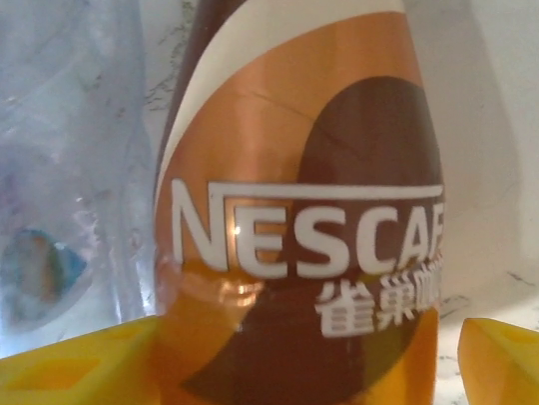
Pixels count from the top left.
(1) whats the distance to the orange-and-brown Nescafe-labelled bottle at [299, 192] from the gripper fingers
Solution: The orange-and-brown Nescafe-labelled bottle at [299, 192] is located 0.052 meters from the end effector's fingertips.
